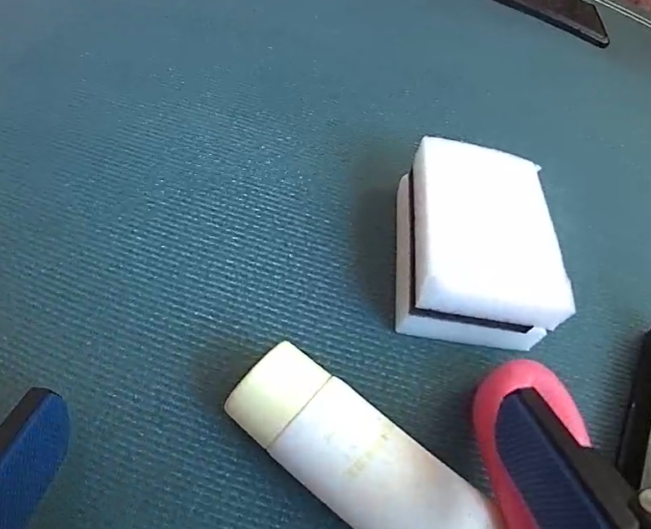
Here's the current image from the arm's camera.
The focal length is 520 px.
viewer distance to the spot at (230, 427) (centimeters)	12.7
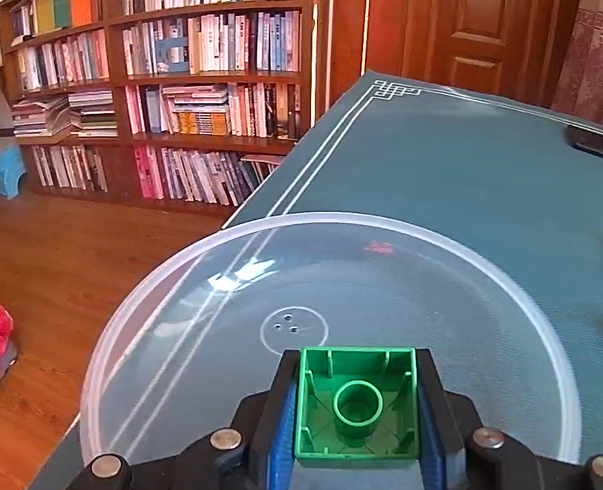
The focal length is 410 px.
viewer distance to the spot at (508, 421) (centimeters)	15.6
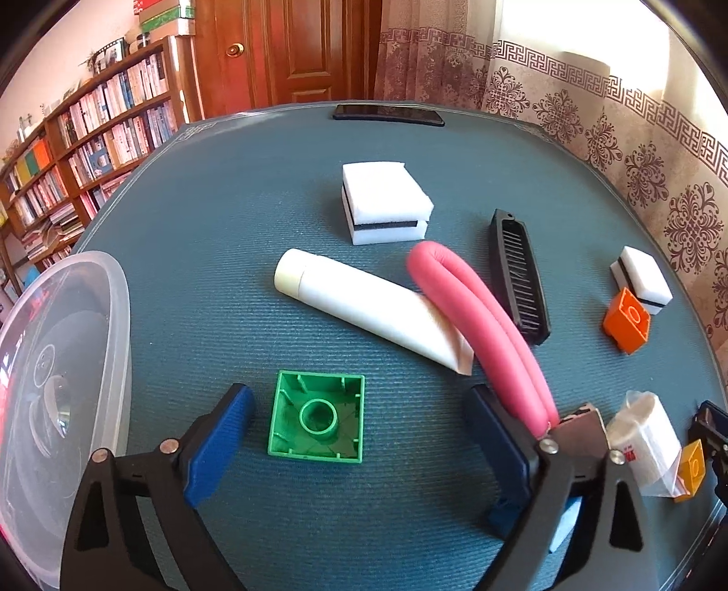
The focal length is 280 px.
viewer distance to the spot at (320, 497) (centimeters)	8.9
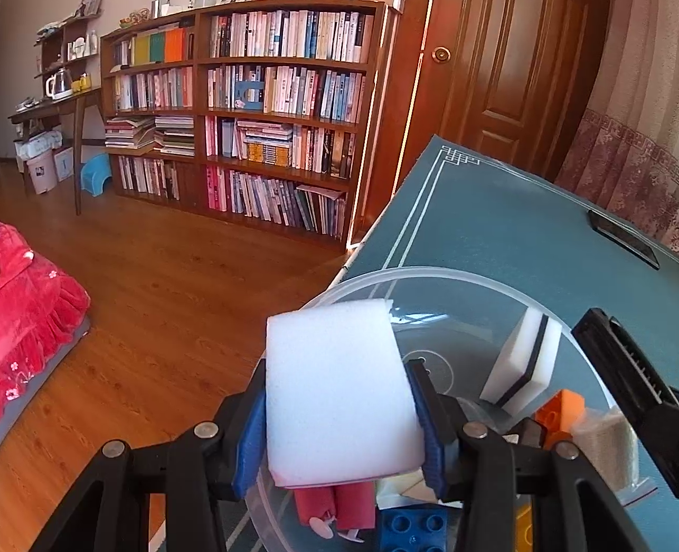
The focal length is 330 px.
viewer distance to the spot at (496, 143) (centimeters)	115.1
